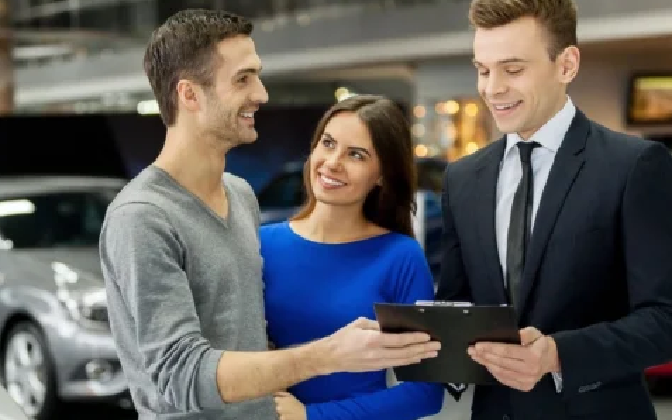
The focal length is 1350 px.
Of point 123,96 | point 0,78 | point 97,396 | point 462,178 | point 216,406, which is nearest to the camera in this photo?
point 216,406

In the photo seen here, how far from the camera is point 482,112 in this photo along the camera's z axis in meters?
19.4

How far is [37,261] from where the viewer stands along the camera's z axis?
810 centimetres

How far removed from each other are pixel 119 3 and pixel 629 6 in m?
7.57

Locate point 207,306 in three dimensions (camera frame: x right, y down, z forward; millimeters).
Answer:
(-217, 163, 2284)

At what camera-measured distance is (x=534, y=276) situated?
2.42m

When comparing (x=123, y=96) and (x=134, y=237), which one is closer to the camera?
(x=134, y=237)

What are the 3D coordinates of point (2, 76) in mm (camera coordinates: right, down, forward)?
(-3313, -1321, 13387)

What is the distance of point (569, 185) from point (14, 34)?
12106 millimetres

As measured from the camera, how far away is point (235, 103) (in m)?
2.35

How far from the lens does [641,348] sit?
2333 millimetres

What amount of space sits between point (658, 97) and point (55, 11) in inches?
325

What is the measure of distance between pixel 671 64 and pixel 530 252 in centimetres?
1692

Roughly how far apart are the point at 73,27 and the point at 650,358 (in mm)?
17419

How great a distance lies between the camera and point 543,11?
96.0 inches

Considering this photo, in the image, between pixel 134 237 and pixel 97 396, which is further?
pixel 97 396

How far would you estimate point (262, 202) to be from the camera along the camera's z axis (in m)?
11.3

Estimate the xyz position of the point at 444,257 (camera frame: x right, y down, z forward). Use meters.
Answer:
(0.21, 0.09, 2.63)

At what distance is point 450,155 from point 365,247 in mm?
17160

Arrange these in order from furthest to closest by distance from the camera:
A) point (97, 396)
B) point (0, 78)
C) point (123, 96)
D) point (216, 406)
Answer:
point (123, 96), point (0, 78), point (97, 396), point (216, 406)

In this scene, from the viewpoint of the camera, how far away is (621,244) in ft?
7.83

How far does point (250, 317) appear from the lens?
7.72 ft

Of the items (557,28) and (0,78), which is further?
(0,78)
